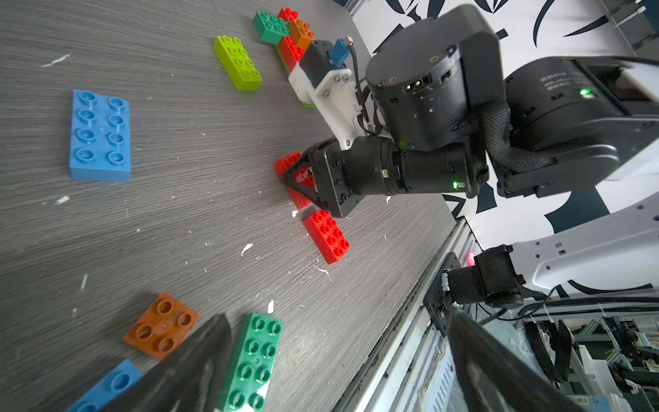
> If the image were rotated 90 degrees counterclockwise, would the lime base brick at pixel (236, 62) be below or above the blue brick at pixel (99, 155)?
above
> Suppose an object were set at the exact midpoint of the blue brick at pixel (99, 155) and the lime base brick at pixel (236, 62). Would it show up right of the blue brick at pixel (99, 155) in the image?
yes
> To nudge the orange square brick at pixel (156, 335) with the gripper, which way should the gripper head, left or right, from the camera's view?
left
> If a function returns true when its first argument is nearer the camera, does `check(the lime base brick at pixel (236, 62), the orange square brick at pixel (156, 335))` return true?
no
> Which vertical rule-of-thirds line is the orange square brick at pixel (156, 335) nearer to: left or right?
left
